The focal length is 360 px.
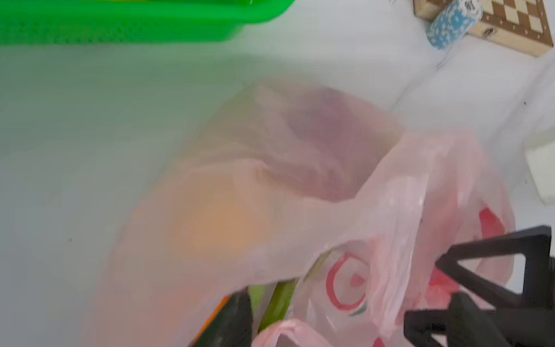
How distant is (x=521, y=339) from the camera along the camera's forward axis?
15.9 cm

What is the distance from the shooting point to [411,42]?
0.431 m

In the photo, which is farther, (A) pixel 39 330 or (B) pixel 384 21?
(B) pixel 384 21

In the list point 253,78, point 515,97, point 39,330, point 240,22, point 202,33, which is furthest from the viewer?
point 515,97

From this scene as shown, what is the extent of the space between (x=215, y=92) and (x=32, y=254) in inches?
6.67

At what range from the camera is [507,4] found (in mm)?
458

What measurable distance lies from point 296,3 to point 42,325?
337mm

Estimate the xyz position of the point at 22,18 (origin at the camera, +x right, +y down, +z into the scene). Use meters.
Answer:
(-0.149, -0.089, 0.239)

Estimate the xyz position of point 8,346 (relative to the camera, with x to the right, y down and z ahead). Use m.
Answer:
(-0.164, 0.098, 0.290)

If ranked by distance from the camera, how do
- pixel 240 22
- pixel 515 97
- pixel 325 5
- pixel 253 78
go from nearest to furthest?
pixel 240 22 < pixel 253 78 < pixel 325 5 < pixel 515 97

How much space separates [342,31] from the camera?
1.335 feet

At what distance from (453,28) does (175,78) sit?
325mm

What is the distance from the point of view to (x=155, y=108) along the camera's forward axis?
338mm

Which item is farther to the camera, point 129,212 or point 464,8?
point 464,8

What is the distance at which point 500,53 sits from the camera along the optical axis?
474mm

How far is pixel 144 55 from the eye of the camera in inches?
13.58

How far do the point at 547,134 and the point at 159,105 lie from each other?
298 millimetres

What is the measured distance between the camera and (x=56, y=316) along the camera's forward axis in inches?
11.71

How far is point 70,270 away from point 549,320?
11.93 inches

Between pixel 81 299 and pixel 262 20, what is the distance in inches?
8.90

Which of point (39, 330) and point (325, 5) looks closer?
point (39, 330)

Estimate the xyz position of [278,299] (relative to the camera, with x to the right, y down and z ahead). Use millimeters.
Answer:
(5, 92, 316)

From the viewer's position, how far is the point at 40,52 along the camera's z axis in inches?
12.81
